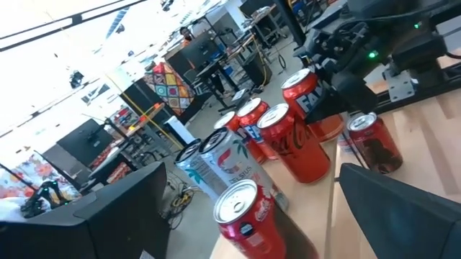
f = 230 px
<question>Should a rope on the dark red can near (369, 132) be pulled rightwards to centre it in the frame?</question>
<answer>no</answer>
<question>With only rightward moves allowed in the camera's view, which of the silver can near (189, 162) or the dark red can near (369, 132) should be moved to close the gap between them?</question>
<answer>the silver can</answer>
